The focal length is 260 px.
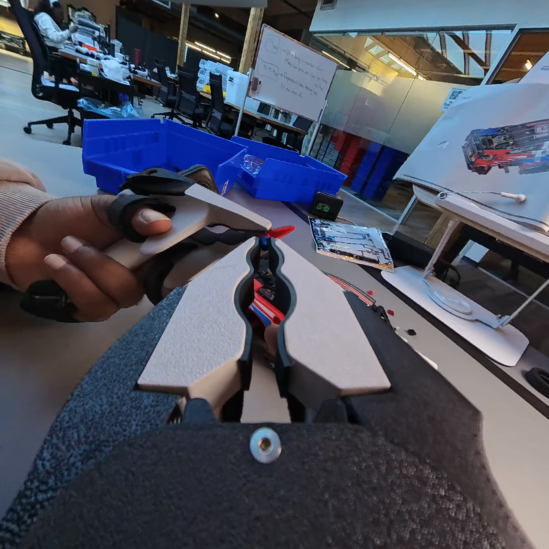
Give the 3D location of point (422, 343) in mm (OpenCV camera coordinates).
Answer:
(196, 90, 358)

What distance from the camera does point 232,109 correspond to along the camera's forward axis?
11.778 feet

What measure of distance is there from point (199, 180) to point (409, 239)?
496 mm

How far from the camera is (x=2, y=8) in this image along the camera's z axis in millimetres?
4172

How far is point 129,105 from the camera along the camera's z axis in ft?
6.85

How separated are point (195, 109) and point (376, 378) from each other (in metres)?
4.93

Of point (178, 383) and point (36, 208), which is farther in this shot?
point (36, 208)

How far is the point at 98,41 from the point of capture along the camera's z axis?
328.6cm

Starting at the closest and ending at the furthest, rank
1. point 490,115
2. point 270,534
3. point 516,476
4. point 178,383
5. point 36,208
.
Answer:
1. point 270,534
2. point 178,383
3. point 36,208
4. point 516,476
5. point 490,115

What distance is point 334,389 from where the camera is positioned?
0.07 metres

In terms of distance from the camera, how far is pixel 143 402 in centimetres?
6.1

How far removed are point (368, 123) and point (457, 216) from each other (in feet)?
16.14

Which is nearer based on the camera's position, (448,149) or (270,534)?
(270,534)

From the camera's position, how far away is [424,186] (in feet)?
1.49

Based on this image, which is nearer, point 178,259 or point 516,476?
point 178,259

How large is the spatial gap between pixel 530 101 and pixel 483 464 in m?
0.55

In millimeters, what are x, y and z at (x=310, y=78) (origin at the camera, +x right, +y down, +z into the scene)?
(379, -2149, 2753)

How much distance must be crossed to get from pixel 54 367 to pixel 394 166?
516.5cm

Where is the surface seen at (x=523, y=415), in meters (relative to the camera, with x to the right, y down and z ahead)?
(0.275, 0.156, 0.305)

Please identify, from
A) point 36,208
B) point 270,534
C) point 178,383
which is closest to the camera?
point 270,534

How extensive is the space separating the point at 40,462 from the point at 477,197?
0.52 m

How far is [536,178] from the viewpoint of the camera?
1.167 ft

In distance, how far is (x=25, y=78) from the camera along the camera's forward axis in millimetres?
3908
